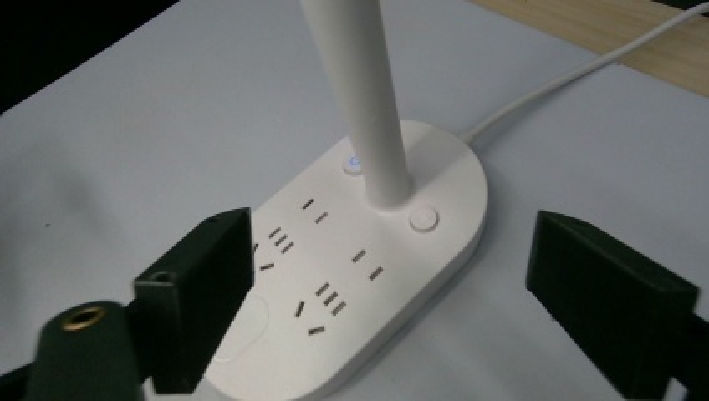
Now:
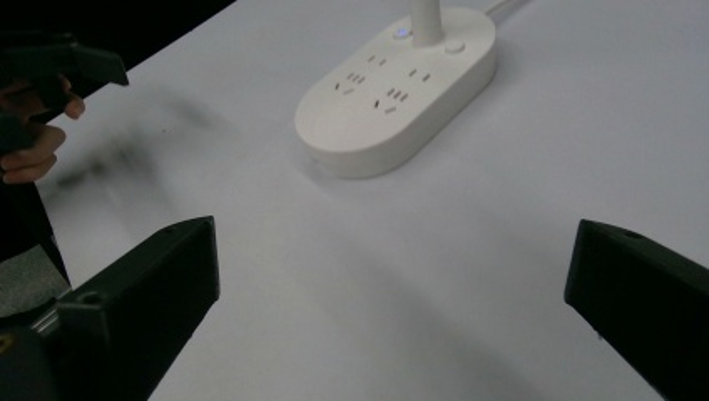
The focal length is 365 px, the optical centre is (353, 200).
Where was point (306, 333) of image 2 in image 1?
out of view
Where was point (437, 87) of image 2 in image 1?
[388, 302]
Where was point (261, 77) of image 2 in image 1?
[178, 161]
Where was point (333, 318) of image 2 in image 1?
out of view
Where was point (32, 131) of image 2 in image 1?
out of view
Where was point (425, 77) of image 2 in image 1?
[374, 273]
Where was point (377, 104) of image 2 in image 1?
[300, 310]
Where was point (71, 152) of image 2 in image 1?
out of view
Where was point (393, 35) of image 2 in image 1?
[343, 167]
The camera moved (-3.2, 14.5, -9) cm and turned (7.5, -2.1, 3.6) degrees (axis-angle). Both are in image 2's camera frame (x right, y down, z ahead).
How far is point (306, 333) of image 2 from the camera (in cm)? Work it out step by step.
In image 1: out of view, so can't triangulate
Depth by eye: about 20.6 cm
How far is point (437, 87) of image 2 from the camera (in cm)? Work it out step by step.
In image 1: (388, 302)
Lens distortion: small
With the camera's turn undone = (388, 302) rotated by (-7.5, 2.1, -3.6) degrees = (412, 353)
Parallax in y = 353 - 87 = 266 px
Pixels from centre = 353 - 200 = 153 px
Depth = (focal length * move down - pixels from centre * move ahead) / parallax = (365 * 14.5 - 153 * (-9)) / 266 = (5292.5 - (-1377)) / 266 = 6669.5 / 266 = 25.1 cm
